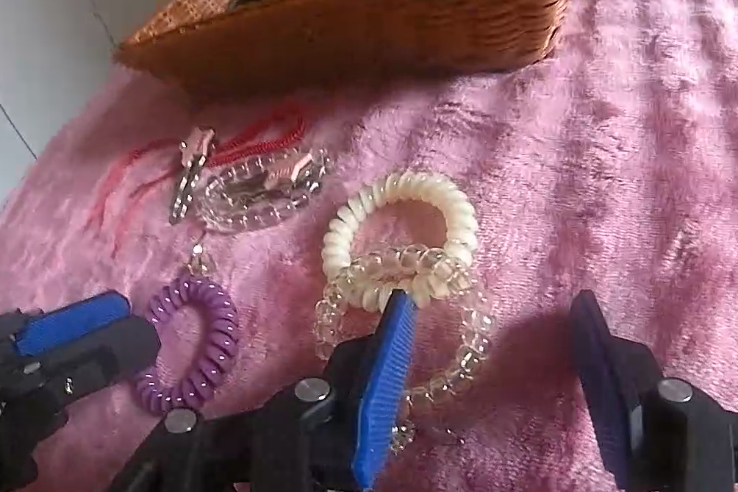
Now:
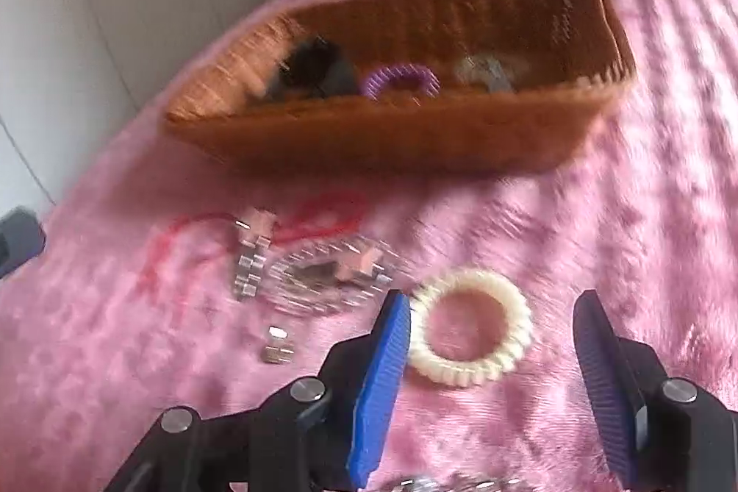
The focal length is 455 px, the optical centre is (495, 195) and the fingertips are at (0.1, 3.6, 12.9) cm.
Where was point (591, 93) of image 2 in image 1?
out of view
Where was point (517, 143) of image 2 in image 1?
[473, 33]
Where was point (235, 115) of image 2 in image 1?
[186, 27]
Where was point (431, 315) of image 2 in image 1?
[361, 225]
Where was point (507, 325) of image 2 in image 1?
[447, 238]
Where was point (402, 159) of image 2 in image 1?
[354, 65]
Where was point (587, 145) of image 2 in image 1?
[556, 39]
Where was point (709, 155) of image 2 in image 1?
[701, 52]
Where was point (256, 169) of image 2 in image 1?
[209, 94]
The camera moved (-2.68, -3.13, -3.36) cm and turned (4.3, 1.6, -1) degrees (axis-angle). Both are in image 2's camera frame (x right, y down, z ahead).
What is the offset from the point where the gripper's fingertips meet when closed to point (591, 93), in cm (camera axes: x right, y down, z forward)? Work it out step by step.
Match in image 1: out of view, so can't triangulate
Estimated depth ≈ 19.3 cm
Right of the camera ≈ 4.2 cm
Down from the camera ≈ -4.5 cm
From the fingertips = (right, down, depth) - fingertips = (4.2, -4.5, 19.3) - (0.1, 3.6, 12.9) = (4.1, -8.1, 6.4) cm
If I closed now, would that point be between the fingertips? no
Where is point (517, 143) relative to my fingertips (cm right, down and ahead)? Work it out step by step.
Match in image 1: (473, 33)
Lens distortion: too large to triangulate
Estimated depth ≈ 22.3 cm
Right of the camera = (x - centre x) · depth / focal length = (517 - 495) · 22.3 / 455 = 1.1 cm
Down from the camera = (y - centre y) · depth / focal length = (143 - 195) · 22.3 / 455 = -2.5 cm
From the fingertips = (right, down, depth) - fingertips = (1.1, -2.5, 22.3) - (0.1, 3.6, 12.9) = (1.0, -6.1, 9.4) cm
If I closed now, would that point be between the fingertips? no
